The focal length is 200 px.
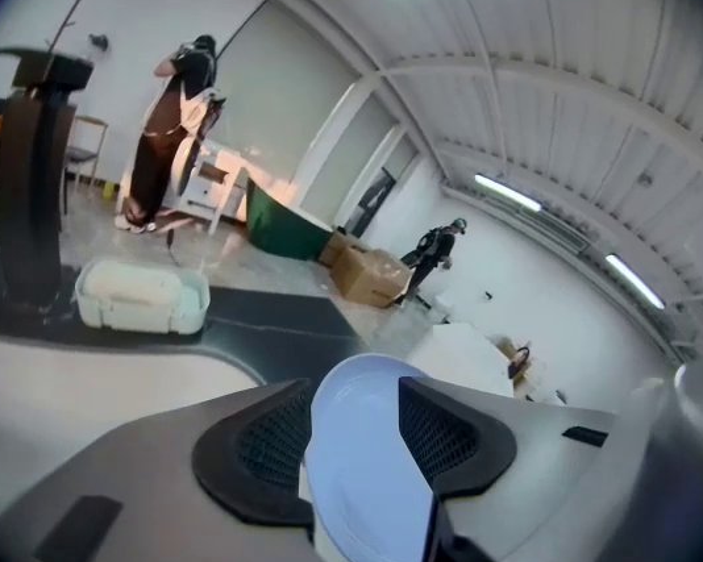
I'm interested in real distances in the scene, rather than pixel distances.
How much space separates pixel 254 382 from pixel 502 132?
116.30 inches

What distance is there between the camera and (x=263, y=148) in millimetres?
1998

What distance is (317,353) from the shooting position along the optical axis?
246 millimetres

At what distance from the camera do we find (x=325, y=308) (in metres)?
0.348

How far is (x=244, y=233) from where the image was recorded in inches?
86.55

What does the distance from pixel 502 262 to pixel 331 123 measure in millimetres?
3830

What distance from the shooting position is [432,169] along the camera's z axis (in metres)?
3.624

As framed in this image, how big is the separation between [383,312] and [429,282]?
2149 mm

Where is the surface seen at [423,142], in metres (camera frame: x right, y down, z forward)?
(1.294, -2.519, 3.095)

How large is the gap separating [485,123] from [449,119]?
59.1cm

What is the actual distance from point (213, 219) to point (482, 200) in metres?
4.566

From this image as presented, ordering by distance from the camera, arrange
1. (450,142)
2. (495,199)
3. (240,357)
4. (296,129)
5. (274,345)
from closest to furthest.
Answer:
(240,357) → (274,345) → (296,129) → (450,142) → (495,199)

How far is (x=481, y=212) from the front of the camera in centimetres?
372.9

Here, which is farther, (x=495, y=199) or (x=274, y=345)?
(x=495, y=199)

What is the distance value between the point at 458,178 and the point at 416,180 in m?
1.145

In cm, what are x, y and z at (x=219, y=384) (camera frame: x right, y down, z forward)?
(-11.8, 9.3, 14.9)

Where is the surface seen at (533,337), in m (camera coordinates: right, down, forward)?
(3.339, 1.042, 2.830)

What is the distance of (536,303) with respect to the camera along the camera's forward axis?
9.485 feet

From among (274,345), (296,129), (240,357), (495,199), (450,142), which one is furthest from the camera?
(495,199)

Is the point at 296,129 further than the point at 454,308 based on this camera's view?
No

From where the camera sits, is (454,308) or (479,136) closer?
(479,136)

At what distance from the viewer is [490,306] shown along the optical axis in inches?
134.68

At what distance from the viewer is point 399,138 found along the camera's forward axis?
109.10 inches
